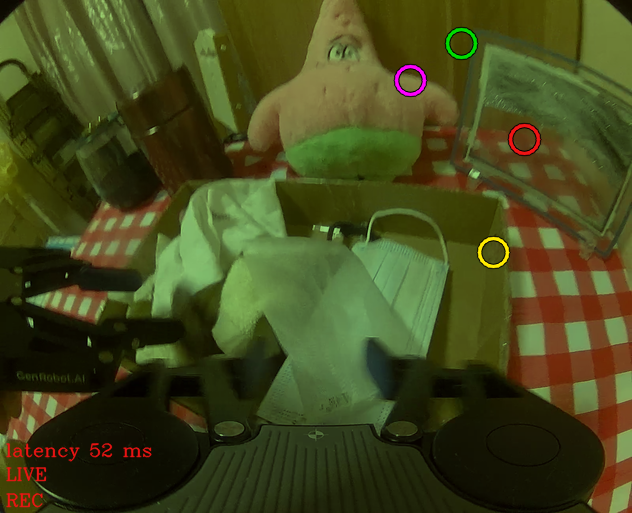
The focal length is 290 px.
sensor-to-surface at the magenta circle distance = 26.2 centimeters
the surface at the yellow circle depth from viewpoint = 20.9 centimeters
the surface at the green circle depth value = 26.3 centimeters
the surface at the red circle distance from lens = 22.7 centimeters
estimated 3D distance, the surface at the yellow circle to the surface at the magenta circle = 20.6 centimeters
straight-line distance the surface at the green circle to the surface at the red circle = 16.7 centimeters
